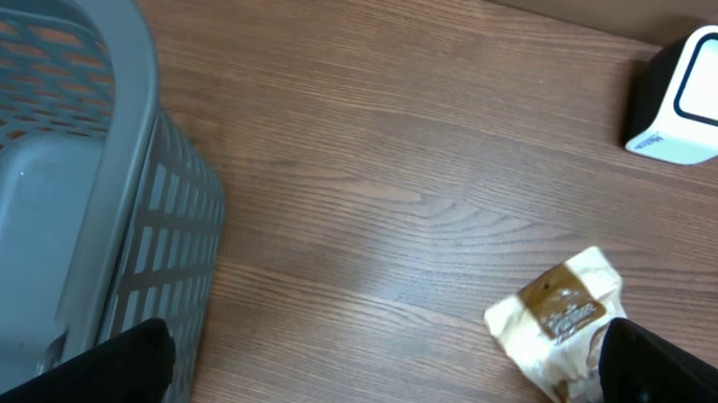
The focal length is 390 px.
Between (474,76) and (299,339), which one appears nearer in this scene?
(299,339)

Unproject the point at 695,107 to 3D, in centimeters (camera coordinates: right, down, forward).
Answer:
(34.5, -9.6, 39.2)

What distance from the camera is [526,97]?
46.3 cm

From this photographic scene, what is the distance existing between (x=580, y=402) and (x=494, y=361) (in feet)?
0.321

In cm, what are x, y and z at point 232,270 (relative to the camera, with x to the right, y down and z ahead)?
(-13.7, 7.6, 42.9)

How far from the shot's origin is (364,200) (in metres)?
0.443

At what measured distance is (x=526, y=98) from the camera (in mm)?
463

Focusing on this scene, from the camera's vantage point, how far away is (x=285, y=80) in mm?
461

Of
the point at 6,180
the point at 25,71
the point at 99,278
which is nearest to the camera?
the point at 99,278

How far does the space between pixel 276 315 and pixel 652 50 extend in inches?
21.66

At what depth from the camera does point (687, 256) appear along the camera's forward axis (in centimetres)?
44.0

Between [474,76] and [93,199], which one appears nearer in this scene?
[93,199]

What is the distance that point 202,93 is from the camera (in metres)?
0.457

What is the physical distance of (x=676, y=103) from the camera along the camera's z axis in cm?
39.3

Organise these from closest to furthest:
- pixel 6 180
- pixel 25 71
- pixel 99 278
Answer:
pixel 99 278 → pixel 25 71 → pixel 6 180

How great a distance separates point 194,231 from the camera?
1.010ft

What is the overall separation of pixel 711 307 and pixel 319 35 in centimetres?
55.0

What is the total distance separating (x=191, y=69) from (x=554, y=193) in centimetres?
44.5

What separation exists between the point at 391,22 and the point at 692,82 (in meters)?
0.326

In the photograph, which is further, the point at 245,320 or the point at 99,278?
the point at 245,320

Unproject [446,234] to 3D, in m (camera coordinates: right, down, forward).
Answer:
(0.098, 0.037, 0.438)

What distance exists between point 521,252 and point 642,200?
16.0 centimetres

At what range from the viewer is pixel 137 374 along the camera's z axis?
0.078m
